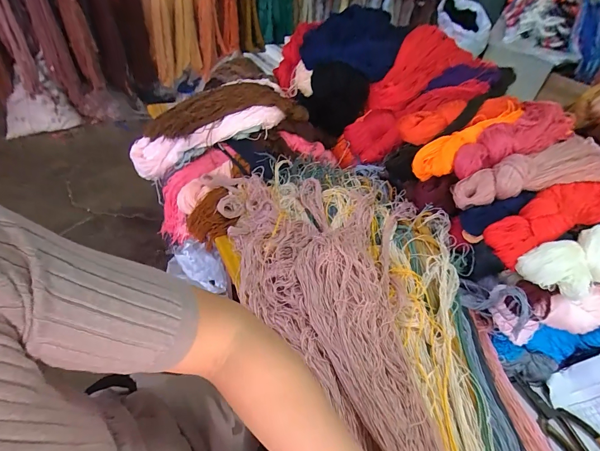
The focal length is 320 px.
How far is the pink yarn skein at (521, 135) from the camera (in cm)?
59.0
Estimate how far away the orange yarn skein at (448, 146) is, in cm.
61.5
